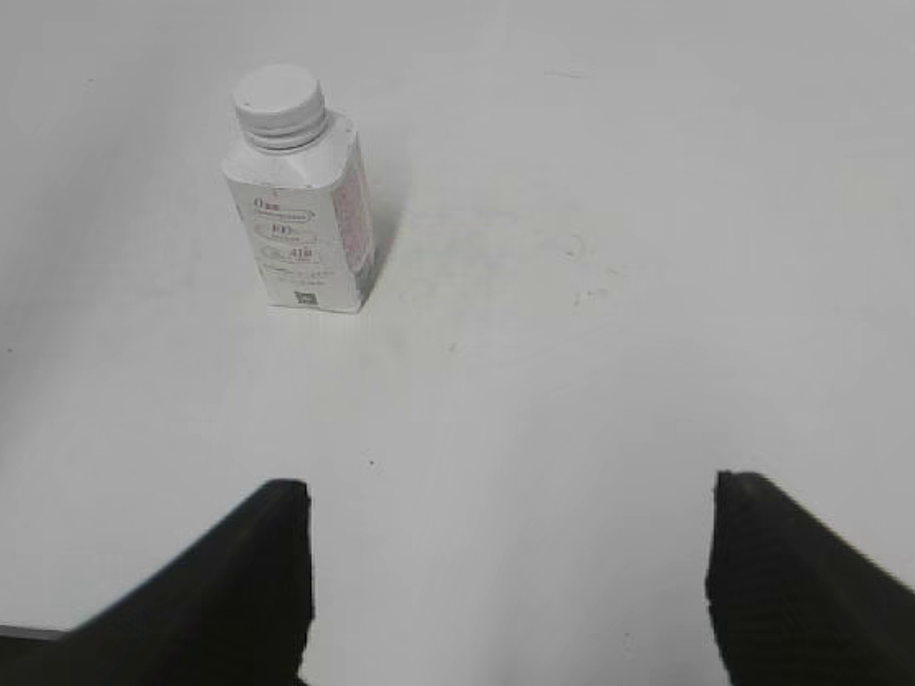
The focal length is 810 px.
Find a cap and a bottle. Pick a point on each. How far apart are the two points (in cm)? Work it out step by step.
Cap: pixel (281, 111), depth ≈ 35.4 cm
Bottle: pixel (292, 169), depth ≈ 37.2 cm
Offset in the image plane ≈ 2.1 cm
Depth offset = 37.2 - 35.4 = 1.8 cm
Total distance = √(offset in the image plane² + depth offset²) = √(2.1² + 1.8²) = 2.8 cm
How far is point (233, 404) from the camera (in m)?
0.408
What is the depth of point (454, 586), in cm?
34.9
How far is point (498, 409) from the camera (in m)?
0.404
